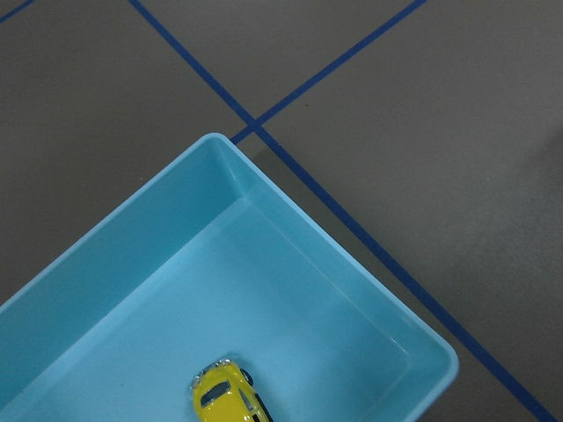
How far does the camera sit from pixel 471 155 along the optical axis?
39.3cm

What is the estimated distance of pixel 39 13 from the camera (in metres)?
0.556

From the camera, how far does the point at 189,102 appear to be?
464 mm

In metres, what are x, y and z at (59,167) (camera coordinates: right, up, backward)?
(-0.251, 0.048, -0.458)

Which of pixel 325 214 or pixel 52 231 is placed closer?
pixel 325 214

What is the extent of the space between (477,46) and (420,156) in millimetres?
148

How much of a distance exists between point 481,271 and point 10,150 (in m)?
0.524

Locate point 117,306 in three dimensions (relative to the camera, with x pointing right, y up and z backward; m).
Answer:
(-0.154, -0.091, -0.380)

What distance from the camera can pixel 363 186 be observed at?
0.397 m

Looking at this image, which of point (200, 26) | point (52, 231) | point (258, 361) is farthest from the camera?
point (200, 26)

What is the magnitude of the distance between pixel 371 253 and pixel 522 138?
0.187 metres

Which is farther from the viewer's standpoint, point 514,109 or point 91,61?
point 91,61

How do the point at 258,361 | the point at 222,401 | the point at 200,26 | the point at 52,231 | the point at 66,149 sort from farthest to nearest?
the point at 200,26
the point at 66,149
the point at 52,231
the point at 258,361
the point at 222,401

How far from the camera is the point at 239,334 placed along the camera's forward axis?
1.179 ft

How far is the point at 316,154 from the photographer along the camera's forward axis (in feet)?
1.366

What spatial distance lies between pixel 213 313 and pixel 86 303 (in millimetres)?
108

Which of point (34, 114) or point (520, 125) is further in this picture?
point (34, 114)

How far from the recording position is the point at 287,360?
34.7 cm

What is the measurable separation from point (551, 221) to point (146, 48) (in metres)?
0.476

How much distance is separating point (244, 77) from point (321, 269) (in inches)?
9.49

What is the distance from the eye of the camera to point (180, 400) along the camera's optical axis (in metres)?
0.345

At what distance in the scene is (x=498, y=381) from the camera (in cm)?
32.1

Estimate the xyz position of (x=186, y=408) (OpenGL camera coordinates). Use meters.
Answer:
(-0.080, -0.168, -0.342)
